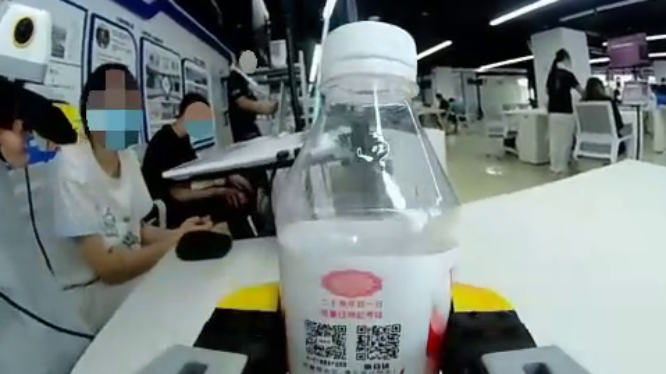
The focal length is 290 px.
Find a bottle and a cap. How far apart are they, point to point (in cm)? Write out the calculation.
Bottle: at (367, 203), depth: about 7.6 cm
Cap: at (360, 47), depth: about 9.1 cm
Difference in the image plane: about 4.8 cm
Depth difference = 9.1 - 7.6 = 1.5 cm
Distance = sqrt(difference in the image plane^2 + depth difference^2) = sqrt(4.8^2 + 1.5^2) = 5.0 cm
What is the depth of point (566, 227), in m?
0.359
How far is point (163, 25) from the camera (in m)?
2.432
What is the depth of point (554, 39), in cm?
427.6
